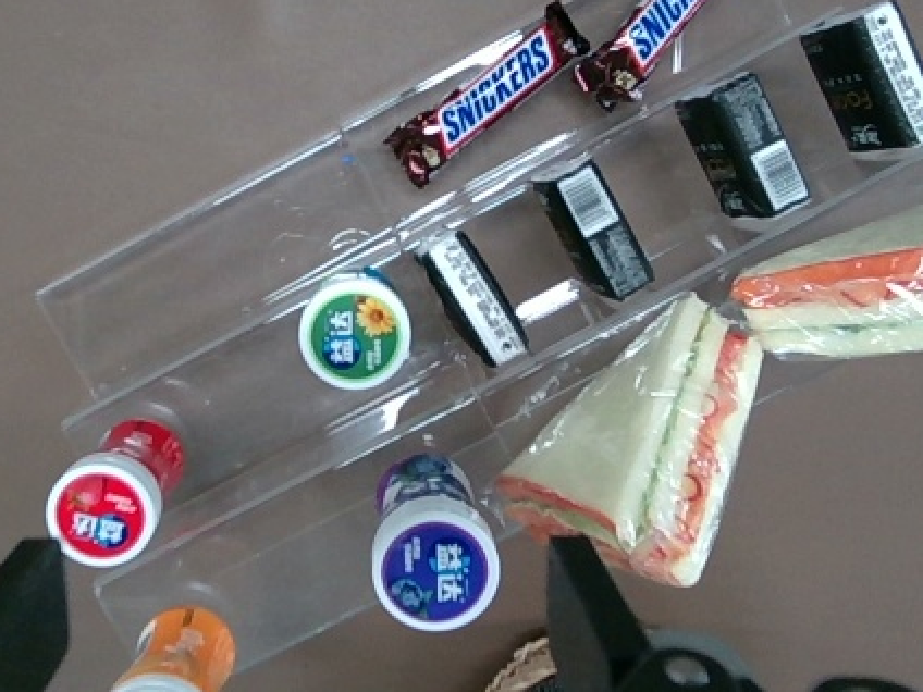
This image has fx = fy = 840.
Query: How far to go forward till I'm level with the small black box located at [469, 292]?
[1] 28.3 centimeters
[2] 12.9 centimeters
Result: [1]
